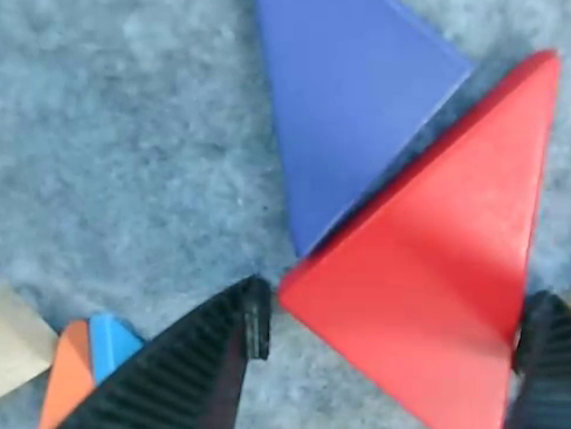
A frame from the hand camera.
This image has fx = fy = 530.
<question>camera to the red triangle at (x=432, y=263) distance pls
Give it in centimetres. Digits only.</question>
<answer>9.8</answer>
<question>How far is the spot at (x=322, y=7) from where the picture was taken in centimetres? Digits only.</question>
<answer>8.2</answer>
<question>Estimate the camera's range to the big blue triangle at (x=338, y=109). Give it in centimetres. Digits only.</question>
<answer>8.9</answer>
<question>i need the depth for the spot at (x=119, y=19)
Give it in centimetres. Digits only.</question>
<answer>9.4</answer>
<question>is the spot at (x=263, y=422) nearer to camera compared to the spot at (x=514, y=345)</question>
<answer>No</answer>
